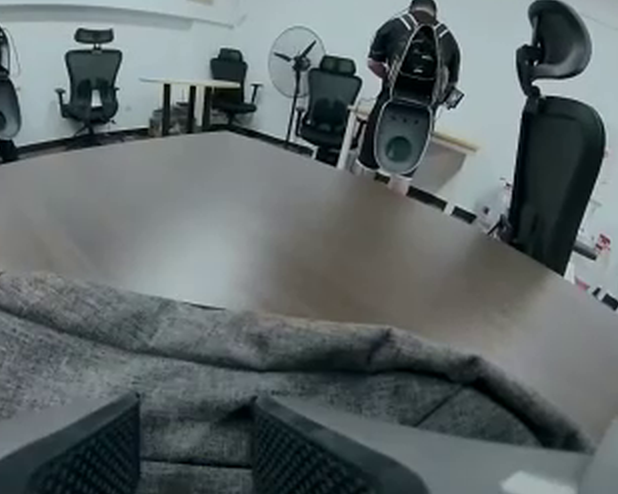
The camera sees pixel (169, 155) at a depth of 0.420 metres.
Looking through the camera, pixel (351, 75) is about 2.673 metres away.
As far as I can tell, pixel (223, 77) is 3.402 metres from the camera.
Of the two, pixel (261, 131) and pixel (265, 269), the farther is pixel (261, 131).
In camera coordinates, pixel (285, 185) has a depth of 0.411 metres.
The segment joining pixel (285, 185) and pixel (187, 165) has a length of 0.141 metres.
In camera coordinates, pixel (187, 165) has a depth of 0.395 metres.
